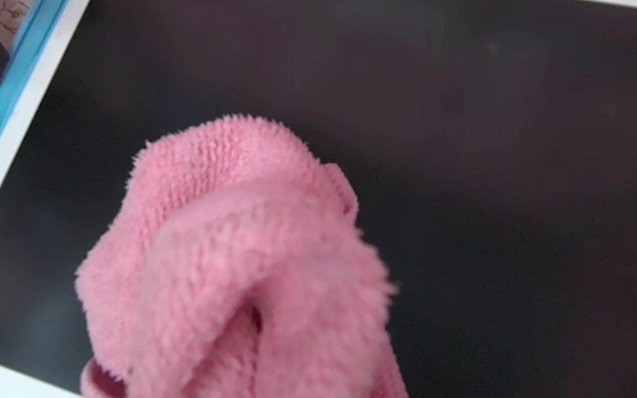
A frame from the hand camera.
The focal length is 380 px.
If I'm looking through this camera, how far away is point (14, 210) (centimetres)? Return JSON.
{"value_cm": 11.8}
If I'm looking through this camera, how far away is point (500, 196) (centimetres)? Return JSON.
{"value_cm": 13.9}
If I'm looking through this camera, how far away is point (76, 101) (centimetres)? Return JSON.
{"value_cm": 13.2}
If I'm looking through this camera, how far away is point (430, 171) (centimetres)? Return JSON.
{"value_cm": 13.9}
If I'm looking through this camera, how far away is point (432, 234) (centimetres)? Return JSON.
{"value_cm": 13.2}
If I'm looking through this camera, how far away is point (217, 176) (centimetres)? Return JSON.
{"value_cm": 9.2}
